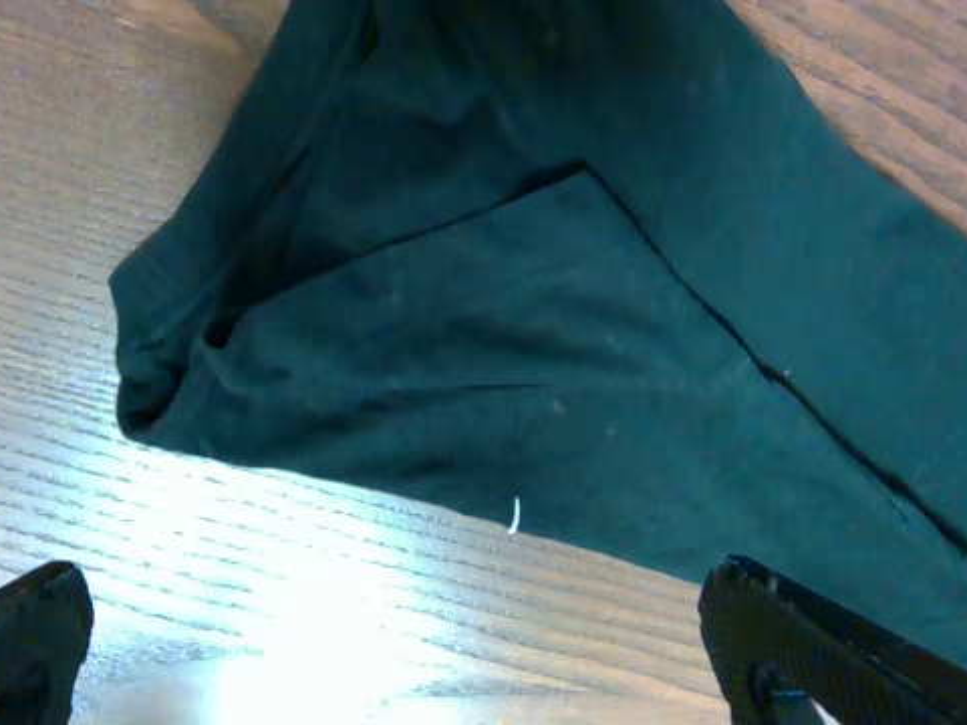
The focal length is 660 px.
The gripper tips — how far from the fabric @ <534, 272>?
13.4 centimetres
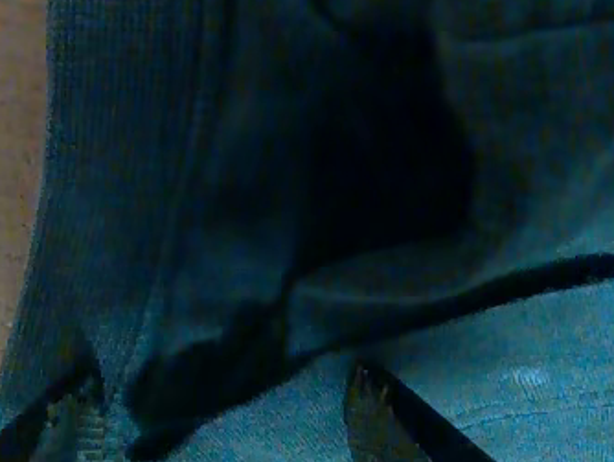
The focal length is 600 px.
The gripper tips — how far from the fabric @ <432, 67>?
6.0 centimetres
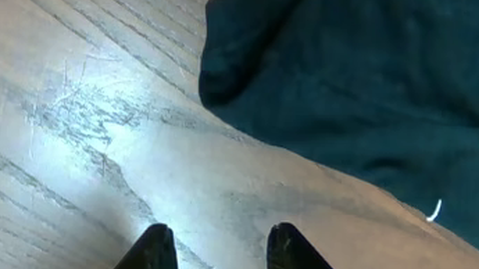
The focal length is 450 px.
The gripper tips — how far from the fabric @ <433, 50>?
15.4 centimetres
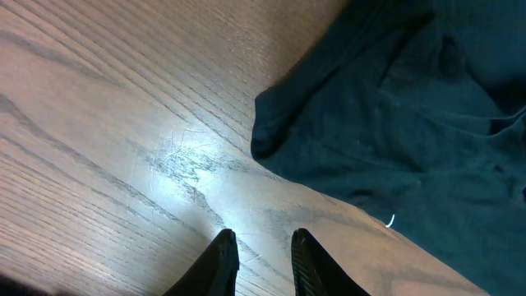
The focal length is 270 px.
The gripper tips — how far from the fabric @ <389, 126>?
15.4 centimetres
